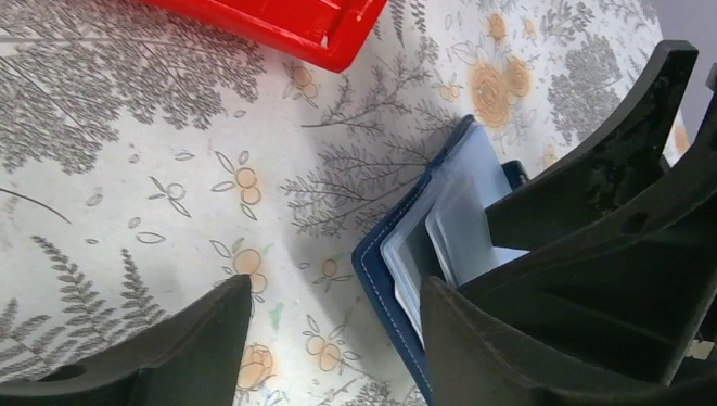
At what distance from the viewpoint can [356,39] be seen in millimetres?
200

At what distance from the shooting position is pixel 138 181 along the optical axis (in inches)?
6.86

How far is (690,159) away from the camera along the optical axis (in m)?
0.14

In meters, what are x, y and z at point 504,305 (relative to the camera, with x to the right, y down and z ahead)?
(0.058, 0.041, 0.186)

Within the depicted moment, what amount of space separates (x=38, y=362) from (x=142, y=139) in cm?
8.6

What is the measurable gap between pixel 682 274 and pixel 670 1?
22.45 inches

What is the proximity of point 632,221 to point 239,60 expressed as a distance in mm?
168

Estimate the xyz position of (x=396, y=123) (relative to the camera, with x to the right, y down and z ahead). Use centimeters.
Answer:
(2.1, -4.5, 26.6)

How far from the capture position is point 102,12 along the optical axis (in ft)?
0.58

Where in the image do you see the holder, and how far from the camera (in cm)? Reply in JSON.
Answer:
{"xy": [391, 286], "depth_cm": 19.3}

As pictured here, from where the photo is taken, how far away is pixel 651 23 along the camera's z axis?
545mm

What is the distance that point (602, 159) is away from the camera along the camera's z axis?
21.0cm

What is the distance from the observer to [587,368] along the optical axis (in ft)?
0.26

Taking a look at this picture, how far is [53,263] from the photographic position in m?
0.15

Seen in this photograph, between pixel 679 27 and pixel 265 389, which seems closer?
pixel 265 389

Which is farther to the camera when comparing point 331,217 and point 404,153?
point 404,153

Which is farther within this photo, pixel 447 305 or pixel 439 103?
pixel 439 103

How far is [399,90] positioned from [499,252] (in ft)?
0.35
